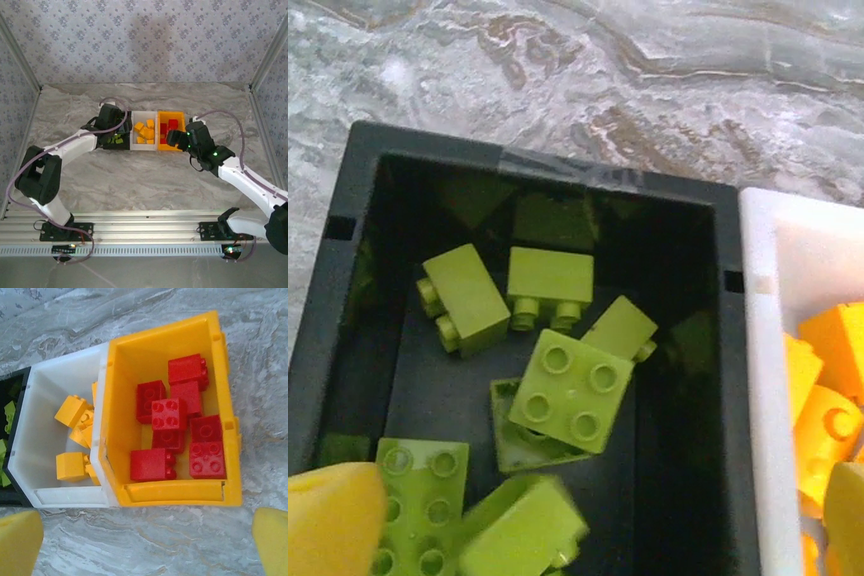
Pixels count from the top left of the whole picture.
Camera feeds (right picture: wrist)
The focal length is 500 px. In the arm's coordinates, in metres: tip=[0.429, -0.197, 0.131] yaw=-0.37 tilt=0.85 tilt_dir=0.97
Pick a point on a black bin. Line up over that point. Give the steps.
Black bin: pixel (320, 342)
Spot straight below the gripper: (547, 495)
Offset right in the picture ≈ -0.063 m
Offset up in the picture ≈ 0.035 m
Picture right, in the arm's axes = (cos(yaw), sin(yaw)) = (cos(-0.37), sin(-0.37)) = (0.932, -0.362)
Picture up, in the arm's axes = (-sin(yaw), cos(yaw)) = (0.362, 0.932)
Move = offset right · picture right + offset up · picture up = -0.063 · (0.932, -0.362) + 0.035 · (0.362, 0.932) = (-0.046, 0.055) m
Target = tip + move = (0.429, -0.197) + (-0.046, 0.055) = (0.383, -0.142) m
Length of the move = √((-0.046)² + 0.055²) = 0.072 m
Lined up before the move (within 0.02 m)? 0.072 ≥ 0.02, so no
